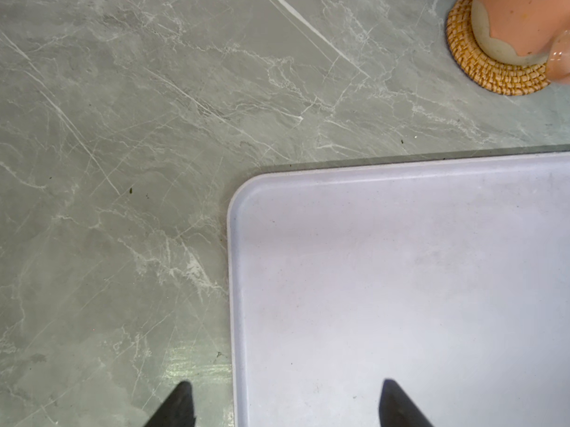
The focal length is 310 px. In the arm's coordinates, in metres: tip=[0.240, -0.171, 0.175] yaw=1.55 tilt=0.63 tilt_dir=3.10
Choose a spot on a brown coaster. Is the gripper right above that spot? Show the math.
Brown coaster: at (502, 78)
Spot straight below the gripper: (286, 322)
Gap right in the picture: about 0.185 m
Gap up in the picture: about 0.190 m
Picture right, in the arm's axes = (cos(yaw), sin(yaw)) = (cos(1.55), sin(1.55)) = (0.021, 1.000)
Picture up, in the arm's axes = (-sin(yaw), cos(yaw)) = (-1.000, 0.021)
Move = gap right * picture right + gap up * picture up = 0.185 * (0.021, 1.000) + 0.190 * (-1.000, 0.021) = (-0.186, 0.189) m
Goal = tip + move = (0.240, -0.171) + (-0.186, 0.189) = (0.054, 0.018) m
Length of the move = sqrt((-0.186)^2 + 0.189^2) = 0.265 m
Lined up (within 0.02 m)? 0.265 >= 0.02, so no
